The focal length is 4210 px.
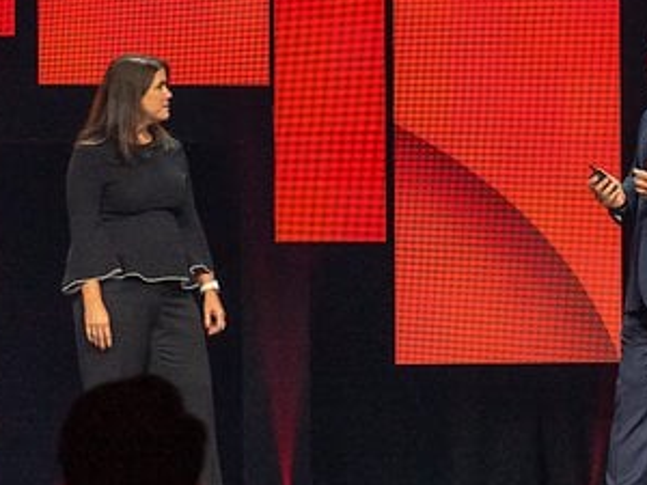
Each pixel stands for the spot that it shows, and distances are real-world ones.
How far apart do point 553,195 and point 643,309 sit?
64.6 inches

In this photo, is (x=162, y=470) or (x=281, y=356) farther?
(x=281, y=356)

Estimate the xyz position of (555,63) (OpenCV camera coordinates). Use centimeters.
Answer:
(77, -60, 1404)

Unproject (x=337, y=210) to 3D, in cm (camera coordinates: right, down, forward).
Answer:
(5, -11, 1394)

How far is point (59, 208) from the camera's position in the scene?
46.9 ft

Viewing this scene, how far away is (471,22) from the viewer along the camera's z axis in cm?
1409

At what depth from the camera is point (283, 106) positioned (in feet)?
46.0

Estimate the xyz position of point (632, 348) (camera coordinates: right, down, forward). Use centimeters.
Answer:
(92, 31, 1251)

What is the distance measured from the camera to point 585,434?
47.5 ft

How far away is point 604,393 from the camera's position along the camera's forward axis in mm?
14496

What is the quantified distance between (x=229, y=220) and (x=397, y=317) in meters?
0.71

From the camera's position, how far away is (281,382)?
14359 millimetres

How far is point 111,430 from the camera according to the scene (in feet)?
15.8

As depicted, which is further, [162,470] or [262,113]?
[262,113]

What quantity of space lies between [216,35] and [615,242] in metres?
1.50

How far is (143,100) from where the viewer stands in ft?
40.0

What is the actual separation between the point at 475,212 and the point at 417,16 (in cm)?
69

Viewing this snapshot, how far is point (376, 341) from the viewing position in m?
14.3

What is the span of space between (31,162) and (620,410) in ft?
9.01

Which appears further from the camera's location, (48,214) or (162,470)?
(48,214)

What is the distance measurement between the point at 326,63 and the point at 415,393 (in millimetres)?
1193
